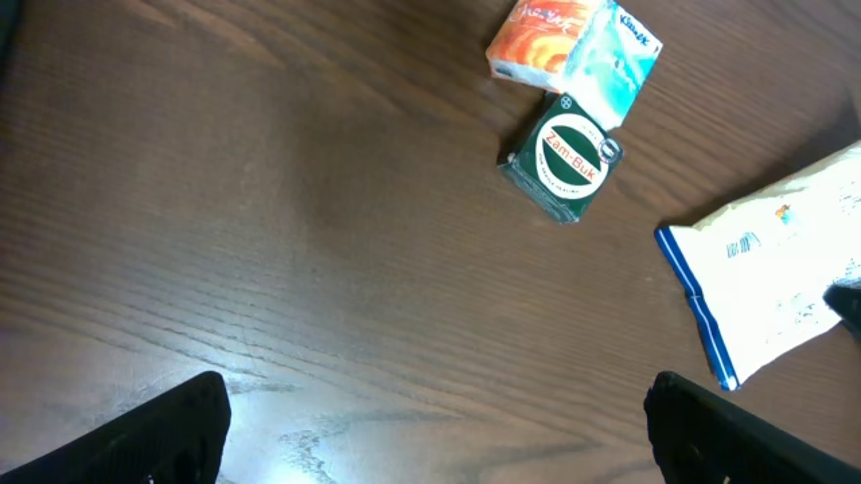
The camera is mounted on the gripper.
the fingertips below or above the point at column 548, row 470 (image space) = Above
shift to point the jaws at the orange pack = Right: 3 inches, then up: 3 inches
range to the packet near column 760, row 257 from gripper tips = 14 inches
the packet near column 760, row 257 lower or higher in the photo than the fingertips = Higher
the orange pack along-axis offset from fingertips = 9 inches
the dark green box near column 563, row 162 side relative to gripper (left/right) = Right
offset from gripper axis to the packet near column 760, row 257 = Right: 10 inches, then down: 3 inches
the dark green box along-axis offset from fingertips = 8 inches
